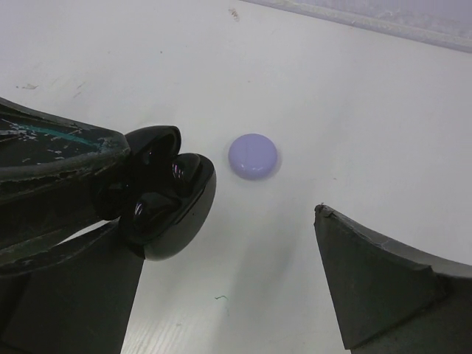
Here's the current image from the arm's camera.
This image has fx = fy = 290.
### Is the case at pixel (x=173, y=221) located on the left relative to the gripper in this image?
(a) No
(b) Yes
b

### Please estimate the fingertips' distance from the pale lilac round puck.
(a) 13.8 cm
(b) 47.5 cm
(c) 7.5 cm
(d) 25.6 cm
a

